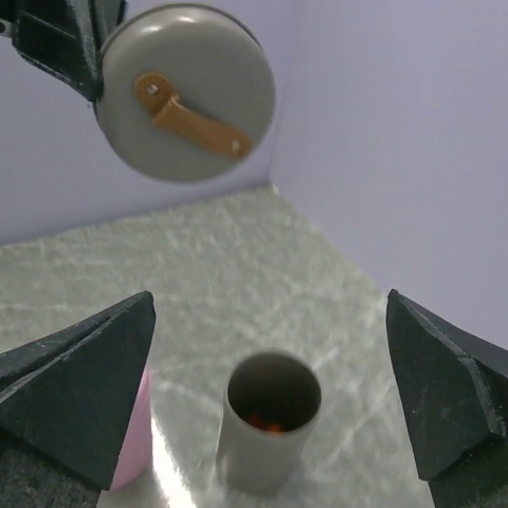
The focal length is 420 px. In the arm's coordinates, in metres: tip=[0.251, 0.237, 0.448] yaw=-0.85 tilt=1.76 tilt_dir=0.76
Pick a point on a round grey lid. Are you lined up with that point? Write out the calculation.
Round grey lid: at (193, 44)
Going straight down, the gripper lands: below the picture
Offset right in the picture ≈ -0.050 m
Offset up in the picture ≈ 0.120 m
Picture right, in the arm's axes = (cos(yaw), sin(yaw)) = (cos(-0.85), sin(-0.85)) = (0.660, -0.751)
Picture up, in the arm's axes = (-sin(yaw), cos(yaw)) = (0.751, 0.660)
Move = offset right × picture right + offset up × picture up = -0.050 × (0.660, -0.751) + 0.120 × (0.751, 0.660) = (0.057, 0.117) m
Goal = tip + move = (0.251, 0.237) + (0.057, 0.117) = (0.308, 0.354) m
Distance to move = √(0.057² + 0.117²) = 0.130 m
Lined up (within 0.02 m)? 0.130 ≥ 0.02, so no
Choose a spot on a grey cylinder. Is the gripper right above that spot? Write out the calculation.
Grey cylinder: at (272, 392)
Going straight down, the gripper lands: below the picture
Offset right in the picture ≈ 0.053 m
Offset up in the picture ≈ 0.186 m
Picture right, in the arm's axes = (cos(yaw), sin(yaw)) = (cos(-0.85), sin(-0.85)) = (0.660, -0.751)
Picture up, in the arm's axes = (-sin(yaw), cos(yaw)) = (0.751, 0.660)
Move = offset right × picture right + offset up × picture up = 0.053 × (0.660, -0.751) + 0.186 × (0.751, 0.660) = (0.175, 0.083) m
Goal = tip + move = (0.251, 0.237) + (0.175, 0.083) = (0.426, 0.320) m
Distance to move = √(0.175² + 0.083²) = 0.194 m
Lined up (within 0.02 m)? 0.194 ≥ 0.02, so no
